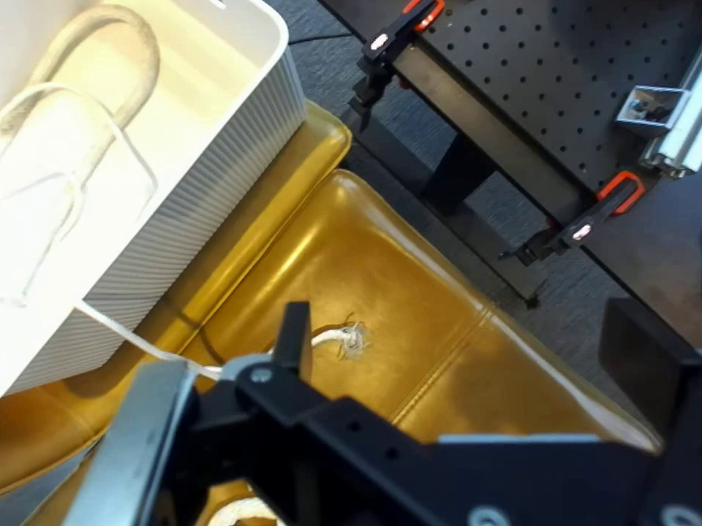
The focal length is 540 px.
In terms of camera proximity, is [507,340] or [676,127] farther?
[507,340]

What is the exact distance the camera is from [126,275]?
1.464ft

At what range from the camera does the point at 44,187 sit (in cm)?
58.1

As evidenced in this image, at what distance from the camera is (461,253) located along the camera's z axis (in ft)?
4.344

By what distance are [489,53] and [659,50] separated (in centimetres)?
17.6

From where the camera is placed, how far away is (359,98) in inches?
23.98

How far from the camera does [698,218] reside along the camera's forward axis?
0.555 m

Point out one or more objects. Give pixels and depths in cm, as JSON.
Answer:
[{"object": "tan chair", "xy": [356, 252], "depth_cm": 57.3}]

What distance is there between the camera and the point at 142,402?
104mm

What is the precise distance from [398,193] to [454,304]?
786mm

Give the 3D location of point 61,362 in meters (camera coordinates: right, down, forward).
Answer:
(-0.246, 0.085, 0.461)

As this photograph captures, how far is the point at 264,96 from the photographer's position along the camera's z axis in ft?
1.411

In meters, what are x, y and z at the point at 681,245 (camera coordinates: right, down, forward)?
(0.346, -0.019, 0.553)

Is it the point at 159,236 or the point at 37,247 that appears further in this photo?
the point at 37,247

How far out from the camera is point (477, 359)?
0.572 m

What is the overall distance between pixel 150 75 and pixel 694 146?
548mm

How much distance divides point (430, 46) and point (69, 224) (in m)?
0.420

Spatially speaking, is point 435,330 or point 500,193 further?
point 500,193
